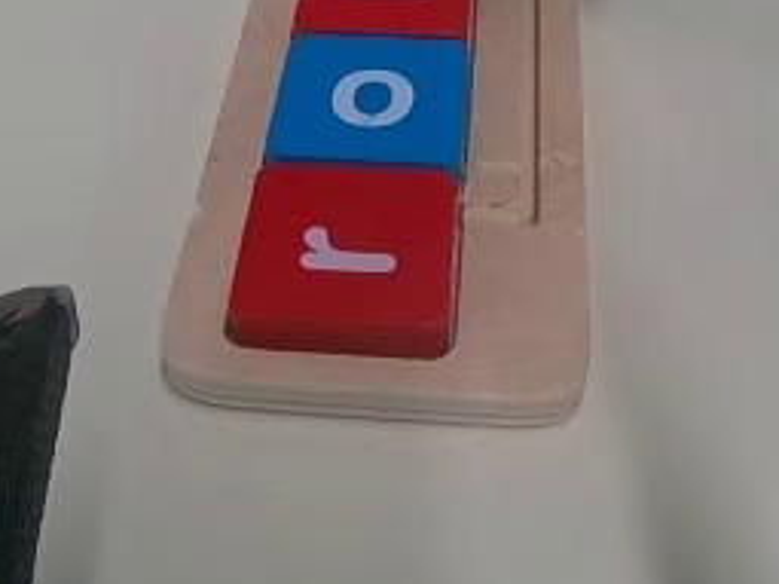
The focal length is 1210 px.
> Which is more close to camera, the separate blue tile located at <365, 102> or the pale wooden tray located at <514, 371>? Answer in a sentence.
Between the separate blue tile located at <365, 102> and the pale wooden tray located at <514, 371>, the one more in the foreground is the pale wooden tray.
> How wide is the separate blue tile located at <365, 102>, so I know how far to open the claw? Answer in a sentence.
The physical width of the separate blue tile located at <365, 102> comes out to 31 mm.
